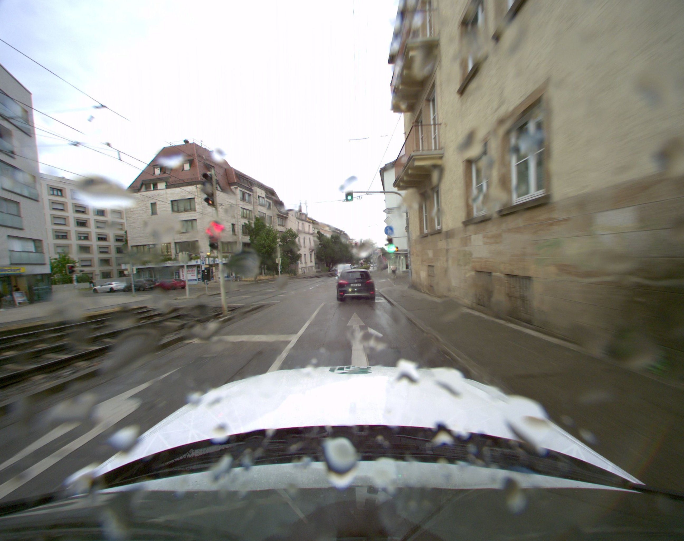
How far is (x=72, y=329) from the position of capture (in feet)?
30.0

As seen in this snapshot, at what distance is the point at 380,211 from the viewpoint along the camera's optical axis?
50.3 feet

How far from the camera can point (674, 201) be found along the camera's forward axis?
2727 mm

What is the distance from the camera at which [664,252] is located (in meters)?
2.83

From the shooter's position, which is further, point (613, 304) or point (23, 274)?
point (23, 274)

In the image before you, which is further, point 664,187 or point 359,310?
point 359,310

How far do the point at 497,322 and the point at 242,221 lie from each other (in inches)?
1880

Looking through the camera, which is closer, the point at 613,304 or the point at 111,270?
the point at 613,304

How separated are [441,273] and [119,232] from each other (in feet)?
253

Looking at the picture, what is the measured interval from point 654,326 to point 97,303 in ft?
91.3

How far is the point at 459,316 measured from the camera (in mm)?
6650

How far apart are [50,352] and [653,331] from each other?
11031mm

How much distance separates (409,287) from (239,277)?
33758mm

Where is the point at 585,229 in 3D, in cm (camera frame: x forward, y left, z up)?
(376, -351, 57)

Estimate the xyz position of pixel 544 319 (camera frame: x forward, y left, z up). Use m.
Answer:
(4.65, -3.59, -0.90)

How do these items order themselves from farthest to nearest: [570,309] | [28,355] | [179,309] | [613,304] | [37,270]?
[37,270]
[179,309]
[28,355]
[570,309]
[613,304]

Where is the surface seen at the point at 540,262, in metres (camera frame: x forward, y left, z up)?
(4.71, -3.55, 0.13)

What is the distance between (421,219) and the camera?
41.6 feet

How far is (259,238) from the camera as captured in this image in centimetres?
4345

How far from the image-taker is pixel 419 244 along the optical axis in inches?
510

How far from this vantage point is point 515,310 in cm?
559

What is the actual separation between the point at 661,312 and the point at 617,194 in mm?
1493

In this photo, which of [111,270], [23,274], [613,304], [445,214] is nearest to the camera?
[613,304]
